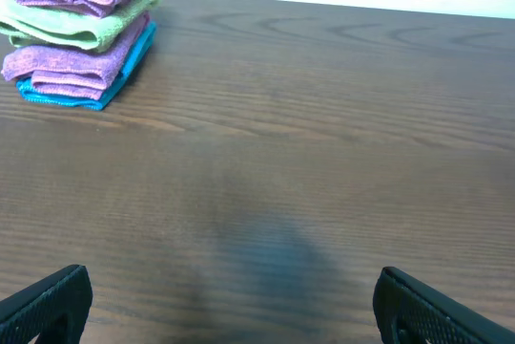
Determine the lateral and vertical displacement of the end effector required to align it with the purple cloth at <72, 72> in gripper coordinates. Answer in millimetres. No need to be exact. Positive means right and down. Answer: [-155, -28]
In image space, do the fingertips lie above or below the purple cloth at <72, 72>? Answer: below
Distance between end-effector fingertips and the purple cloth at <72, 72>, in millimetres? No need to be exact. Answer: 288
